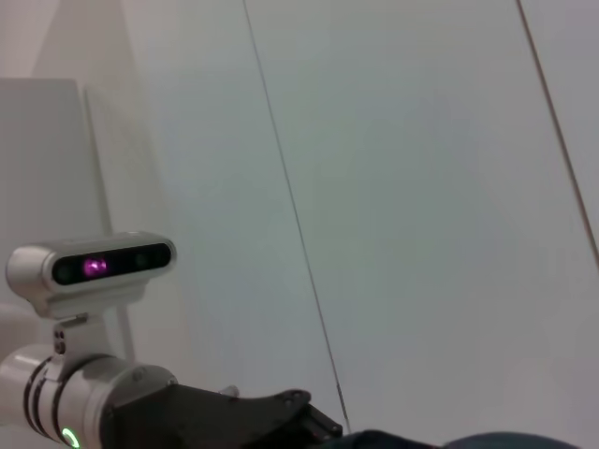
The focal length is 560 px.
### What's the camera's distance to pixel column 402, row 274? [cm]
The depth is 63.5 centimetres.

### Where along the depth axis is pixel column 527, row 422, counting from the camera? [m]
The camera is 0.540 metres from pixel column 527, row 422.

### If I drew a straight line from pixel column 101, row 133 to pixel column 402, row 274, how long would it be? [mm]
They're about 948 millimetres apart.

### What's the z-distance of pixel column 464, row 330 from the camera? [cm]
That's 58.0 centimetres.

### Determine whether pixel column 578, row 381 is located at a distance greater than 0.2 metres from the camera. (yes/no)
Yes.

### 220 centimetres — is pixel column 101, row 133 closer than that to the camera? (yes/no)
Yes.

